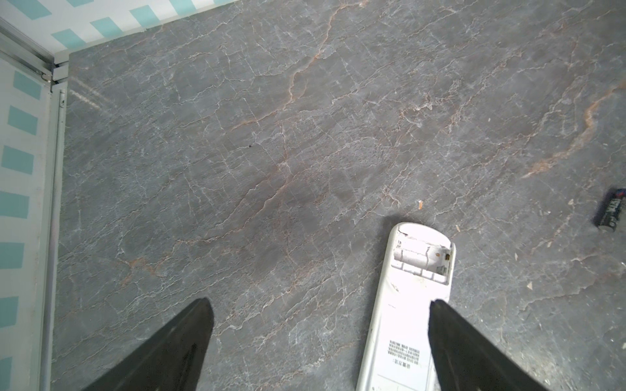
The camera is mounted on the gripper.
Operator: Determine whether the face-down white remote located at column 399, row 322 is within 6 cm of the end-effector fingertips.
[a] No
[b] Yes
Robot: [a]
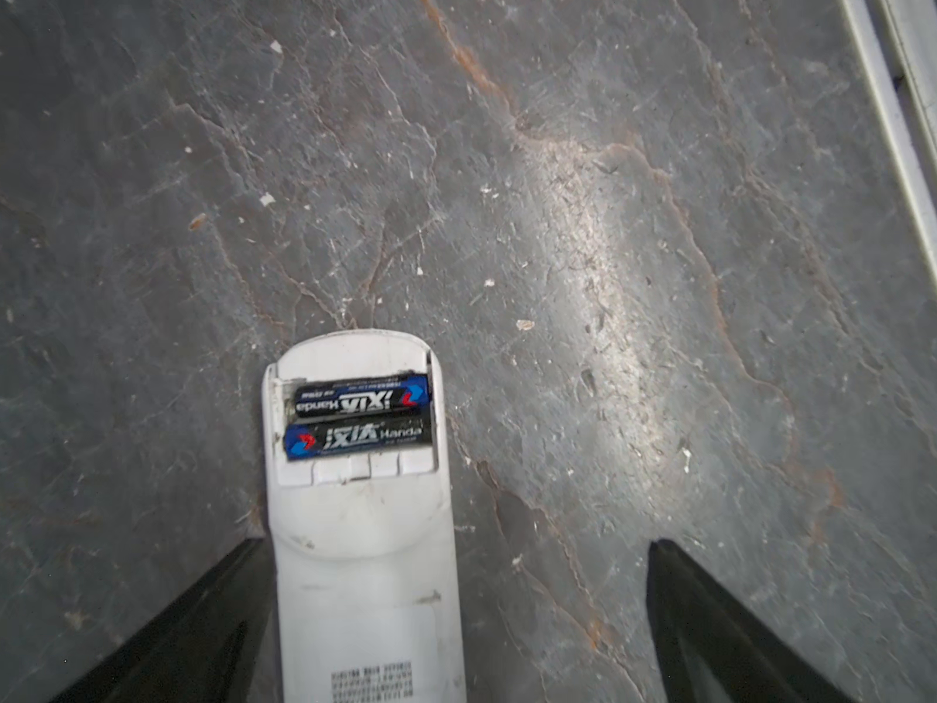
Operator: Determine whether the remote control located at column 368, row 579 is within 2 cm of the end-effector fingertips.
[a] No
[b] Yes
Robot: [a]
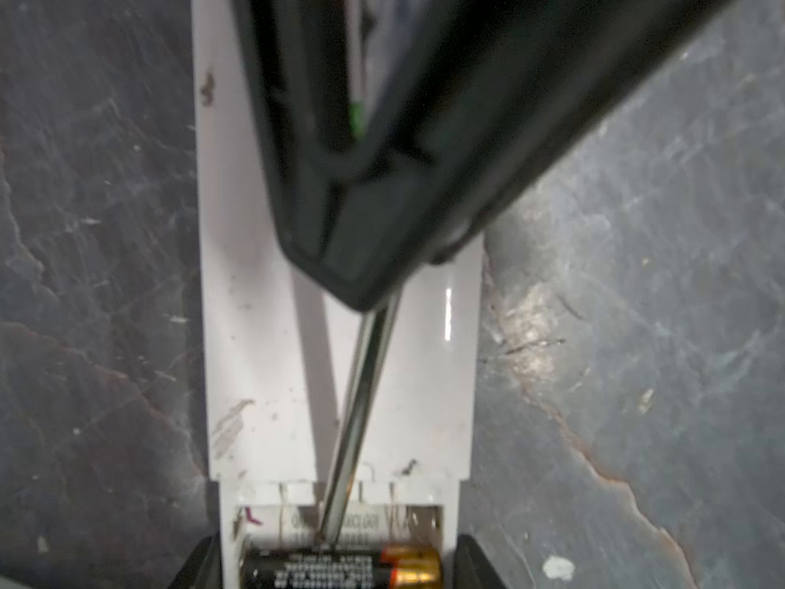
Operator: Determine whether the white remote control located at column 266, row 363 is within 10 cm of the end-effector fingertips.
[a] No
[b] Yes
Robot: [b]
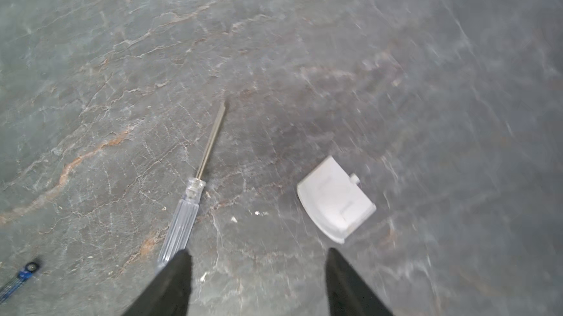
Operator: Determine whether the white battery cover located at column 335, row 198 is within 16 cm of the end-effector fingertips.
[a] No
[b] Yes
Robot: [b]
